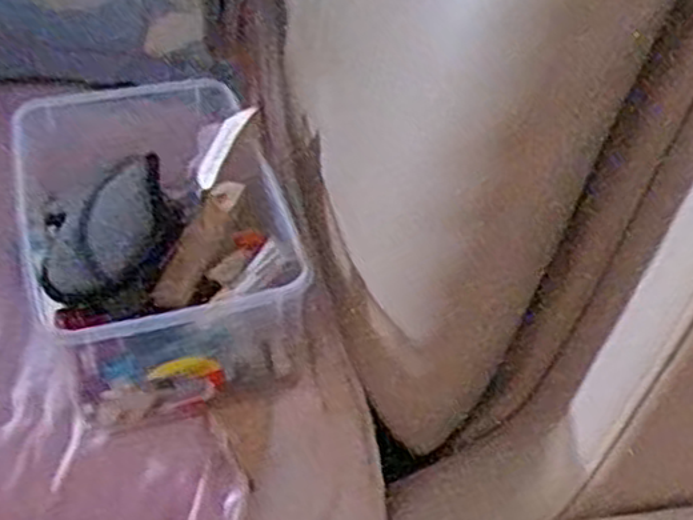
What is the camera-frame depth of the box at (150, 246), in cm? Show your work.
Opposite edges: (74, 93), (181, 416)
Actual span across the view: about 23.4 cm
Span in the image = sqrt((181 - 74)^2 + (416 - 93)^2) = 340 px
Focal length: about 940 px
Depth = focal length * actual span / span in the image = 940 * 23.4 / 340 = 64.7 cm
